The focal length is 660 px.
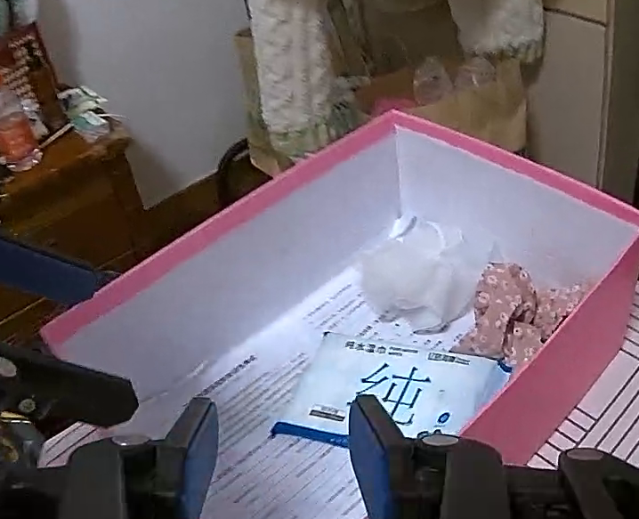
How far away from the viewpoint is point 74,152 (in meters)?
1.047

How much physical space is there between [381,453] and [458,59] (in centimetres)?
121.0

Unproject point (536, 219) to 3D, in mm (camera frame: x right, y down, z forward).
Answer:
(140, -26, 413)

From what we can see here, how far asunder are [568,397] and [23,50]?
1.122 m

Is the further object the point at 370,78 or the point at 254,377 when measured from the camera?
the point at 370,78

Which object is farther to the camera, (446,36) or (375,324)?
(446,36)

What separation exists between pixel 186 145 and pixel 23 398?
1.503 m

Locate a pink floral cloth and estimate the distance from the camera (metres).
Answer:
[520,308], 0.398 metres

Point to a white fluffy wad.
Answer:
(416, 272)

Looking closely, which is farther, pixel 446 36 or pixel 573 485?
pixel 446 36

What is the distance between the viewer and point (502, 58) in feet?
3.930

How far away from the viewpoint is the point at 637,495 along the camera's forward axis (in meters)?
0.080

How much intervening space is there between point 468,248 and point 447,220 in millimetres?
40

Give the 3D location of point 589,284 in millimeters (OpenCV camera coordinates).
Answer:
(173, 16, 400)

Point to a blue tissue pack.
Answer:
[394,382]

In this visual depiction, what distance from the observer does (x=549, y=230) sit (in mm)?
407

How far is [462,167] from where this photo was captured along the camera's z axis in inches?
17.52

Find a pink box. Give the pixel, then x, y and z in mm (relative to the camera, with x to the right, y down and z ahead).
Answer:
(198, 254), at (-73, -3, 395)

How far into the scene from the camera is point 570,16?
1.147m

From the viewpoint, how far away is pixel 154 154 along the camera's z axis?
5.146ft

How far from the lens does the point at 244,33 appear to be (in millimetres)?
1467
